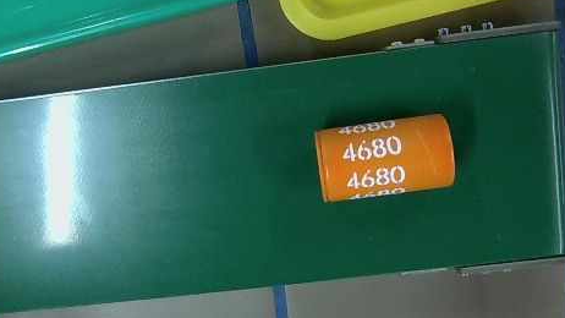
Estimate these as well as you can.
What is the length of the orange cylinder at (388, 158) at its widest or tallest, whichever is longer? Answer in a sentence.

In the real world, the longest dimension of the orange cylinder at (388, 158) is about 8.3 centimeters.

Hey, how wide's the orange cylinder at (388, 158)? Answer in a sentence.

The span of the orange cylinder at (388, 158) from edge to edge is 4.6 centimeters.

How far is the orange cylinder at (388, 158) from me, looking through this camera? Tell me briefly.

The orange cylinder at (388, 158) sits 34.9 centimeters from the camera.

